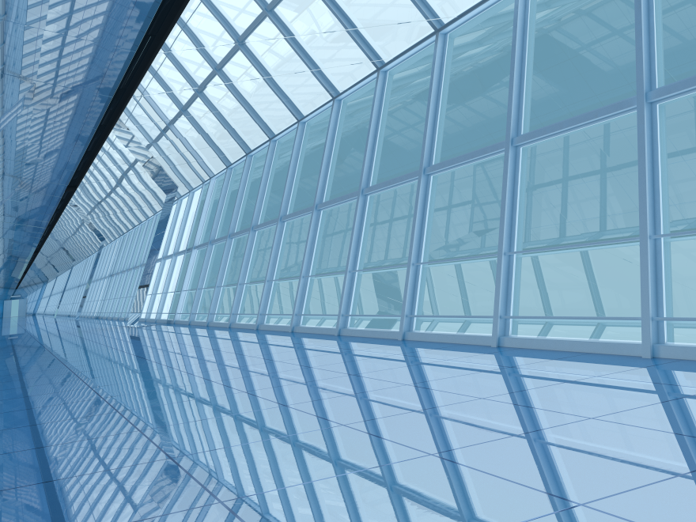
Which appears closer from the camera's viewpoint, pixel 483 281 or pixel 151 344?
pixel 151 344

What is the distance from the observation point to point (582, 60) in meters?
51.0

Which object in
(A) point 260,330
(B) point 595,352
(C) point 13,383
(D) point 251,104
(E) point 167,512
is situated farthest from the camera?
(A) point 260,330

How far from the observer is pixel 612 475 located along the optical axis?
299cm

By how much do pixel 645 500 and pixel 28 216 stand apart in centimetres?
2307

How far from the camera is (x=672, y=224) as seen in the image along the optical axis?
5215cm

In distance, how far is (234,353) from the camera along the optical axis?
32.5ft

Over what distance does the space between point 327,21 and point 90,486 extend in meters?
6.11

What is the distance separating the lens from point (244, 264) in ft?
55.7

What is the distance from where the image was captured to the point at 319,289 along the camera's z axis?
33450 mm

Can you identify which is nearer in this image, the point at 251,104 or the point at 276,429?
the point at 276,429

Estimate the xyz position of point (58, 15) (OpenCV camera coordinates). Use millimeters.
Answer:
(-3088, -2507, 6647)

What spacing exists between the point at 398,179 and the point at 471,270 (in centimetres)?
3271

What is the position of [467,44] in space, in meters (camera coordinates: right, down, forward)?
(8.87, -15.31, 47.06)

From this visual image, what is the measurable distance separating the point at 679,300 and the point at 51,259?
43803 mm

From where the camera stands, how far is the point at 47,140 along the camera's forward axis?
12104mm

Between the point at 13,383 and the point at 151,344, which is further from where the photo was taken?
the point at 151,344

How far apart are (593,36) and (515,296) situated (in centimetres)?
2249

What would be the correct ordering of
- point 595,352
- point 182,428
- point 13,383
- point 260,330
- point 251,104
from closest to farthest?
point 182,428, point 595,352, point 13,383, point 251,104, point 260,330

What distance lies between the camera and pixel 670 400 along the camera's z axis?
4.27 metres

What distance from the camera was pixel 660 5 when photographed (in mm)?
52605

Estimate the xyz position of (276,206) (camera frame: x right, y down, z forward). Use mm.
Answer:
(-3611, -2704, 34582)

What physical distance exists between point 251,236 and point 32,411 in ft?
36.4
